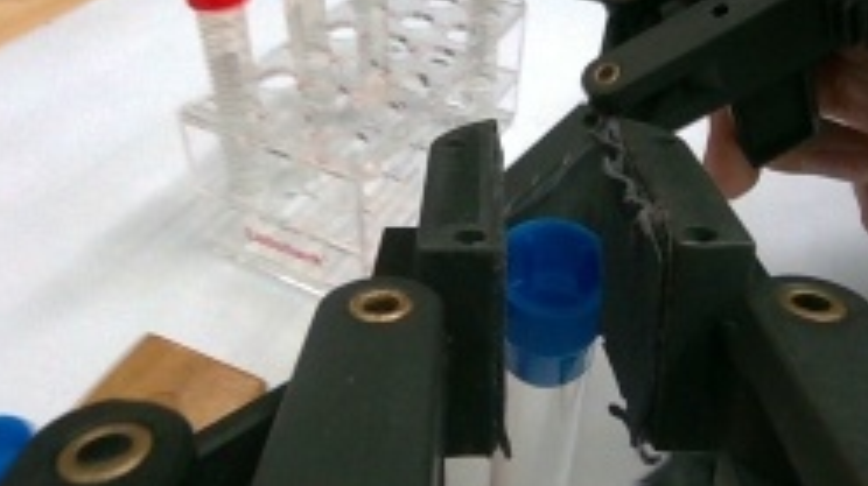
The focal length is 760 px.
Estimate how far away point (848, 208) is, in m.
0.371
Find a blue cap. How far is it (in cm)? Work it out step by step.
Pixel: (554, 249)
Edge pixels: (554, 222), (554, 382)
Size in the image = 382 - 222 = 160 px
Actual size: about 2.0 cm
Depth = focal length * actual size / size in the image = 760 * 2.0 / 160 = 9.5 cm
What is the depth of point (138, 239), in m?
0.331
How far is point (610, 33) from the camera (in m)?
0.161
